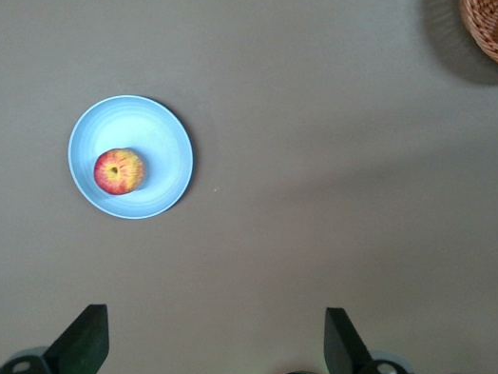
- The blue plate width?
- ~19.8 cm
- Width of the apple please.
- ~7.4 cm
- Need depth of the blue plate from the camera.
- ~59.4 cm
